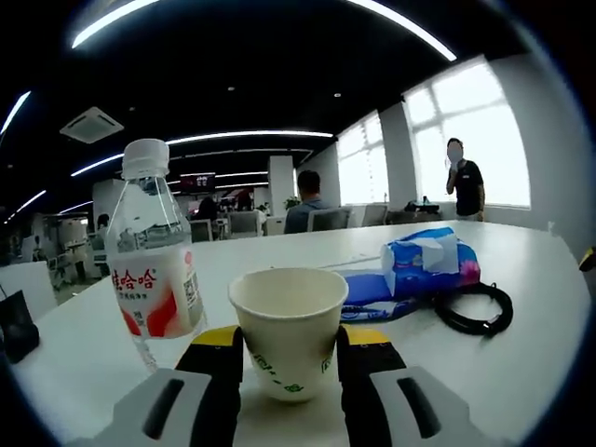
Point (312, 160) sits 20.3 feet from the camera.
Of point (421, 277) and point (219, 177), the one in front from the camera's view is point (421, 277).
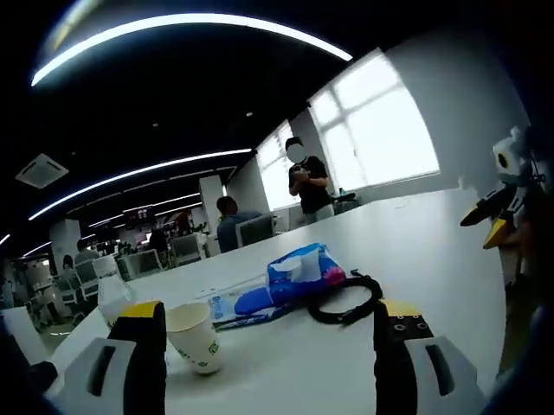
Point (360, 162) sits 7.5 feet from the camera.
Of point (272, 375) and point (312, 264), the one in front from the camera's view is point (272, 375).
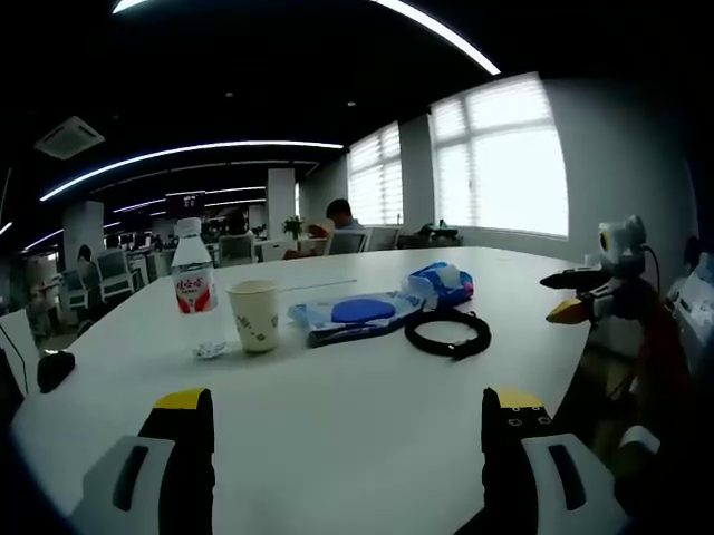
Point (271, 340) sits 1.0 feet from the camera.
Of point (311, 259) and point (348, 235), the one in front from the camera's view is point (311, 259).
